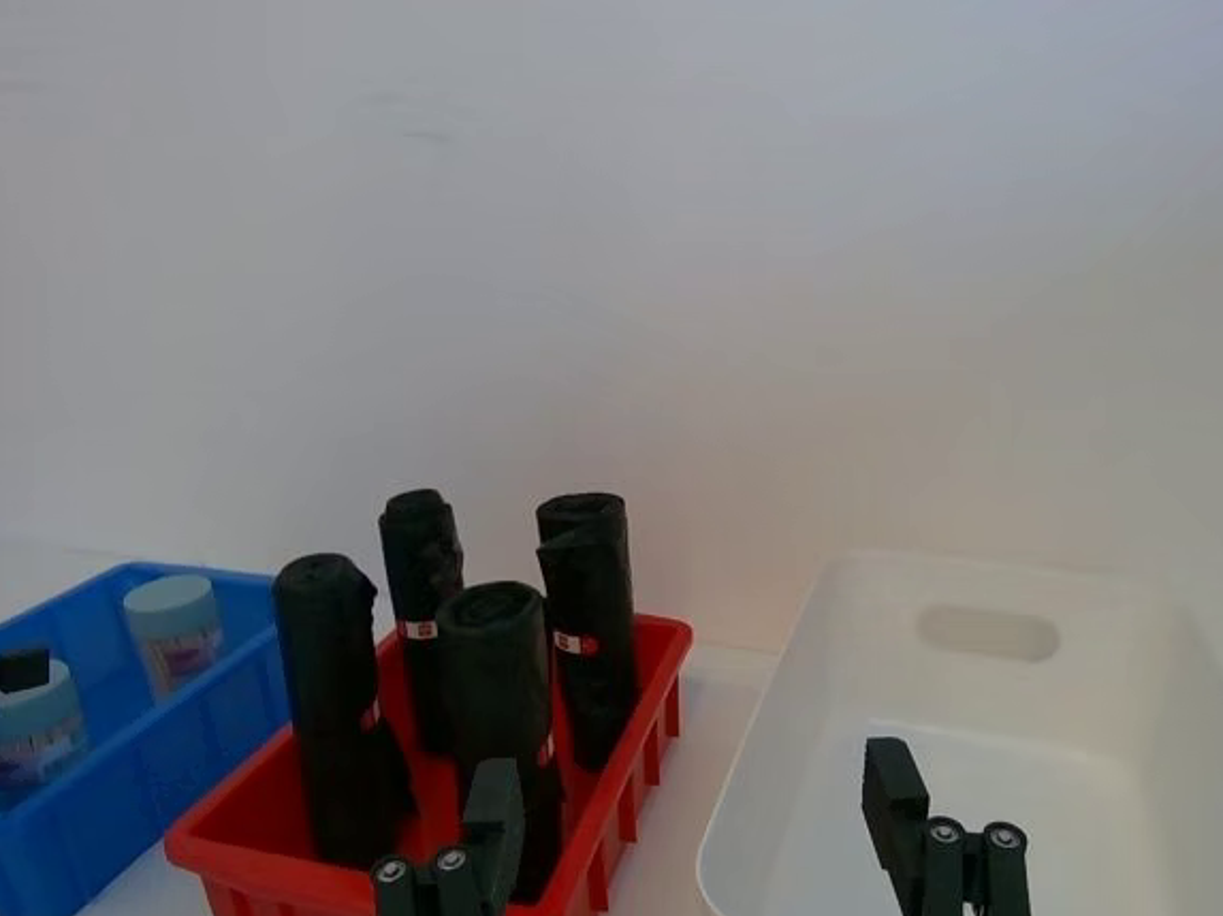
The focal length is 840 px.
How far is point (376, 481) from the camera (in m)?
0.659
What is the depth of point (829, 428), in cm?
54.2
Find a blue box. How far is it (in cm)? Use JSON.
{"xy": [67, 838], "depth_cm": 38.7}
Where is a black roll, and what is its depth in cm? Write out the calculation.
Pixel: (357, 784)
Edges: (292, 720), (376, 704)
Span in the image = √((376 − 292)² + (720 − 704)²) = 86 px
Physical span ≈ 3.7 cm
Depth = focal length × physical span ÷ span in the image = 840 × 3.7 ÷ 86 = 36.1 cm
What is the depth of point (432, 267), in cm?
57.9
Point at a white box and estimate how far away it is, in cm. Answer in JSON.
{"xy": [1063, 705], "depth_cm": 48.4}
